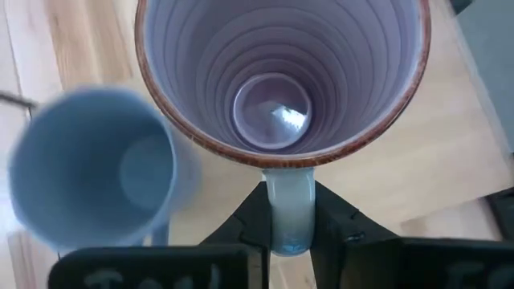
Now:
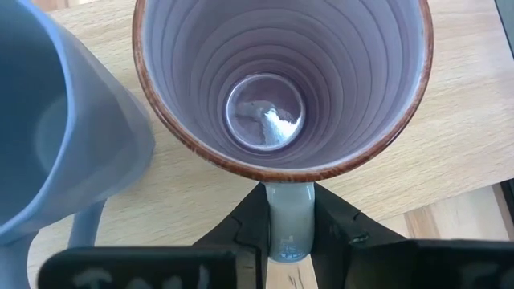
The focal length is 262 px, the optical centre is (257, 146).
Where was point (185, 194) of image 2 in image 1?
[224, 211]
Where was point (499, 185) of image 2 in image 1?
[484, 200]
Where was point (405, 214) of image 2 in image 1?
[401, 223]
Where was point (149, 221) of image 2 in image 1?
[198, 232]
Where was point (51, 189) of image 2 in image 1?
[166, 209]
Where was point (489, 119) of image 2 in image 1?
[464, 147]
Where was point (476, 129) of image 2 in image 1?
[453, 156]
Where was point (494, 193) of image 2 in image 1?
[480, 207]
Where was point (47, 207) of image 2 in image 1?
[162, 219]
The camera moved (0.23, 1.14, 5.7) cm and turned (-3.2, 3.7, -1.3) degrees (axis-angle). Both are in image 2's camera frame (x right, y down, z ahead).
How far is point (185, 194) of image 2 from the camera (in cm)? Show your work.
Same point in image 1: (224, 211)
Lens distortion: small
With the camera's turn undone = (224, 211) rotated by (3.2, -3.7, 1.3) degrees = (206, 195)
Shift in x = 206 - 185 = 21 px
Pixels from centre = 206 - 257 = -51 px
Depth = (focal length × move right - pixels from centre × move ahead) / shift = (262 × 0.23 - (-51) × 5.7) / 21 = (60.26 - (-290.7)) / 21 = 350.96 / 21 = 16.7 cm
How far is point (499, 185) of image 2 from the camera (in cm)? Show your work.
Same point in image 1: (484, 200)
Lens distortion: small
With the camera's turn undone = (484, 200) rotated by (3.2, -3.7, 1.3) degrees = (453, 187)
Shift in x = 453 - 499 = -46 px
Pixels from centre = 453 - 257 = 196 px
Depth = (focal length × move right - pixels from centre × move ahead) / shift = (262 × 0.23 - 196 × 5.7) / (-46) = (60.26 - 1117.2) / (-46) = -1056.94 / (-46) = 23.0 cm
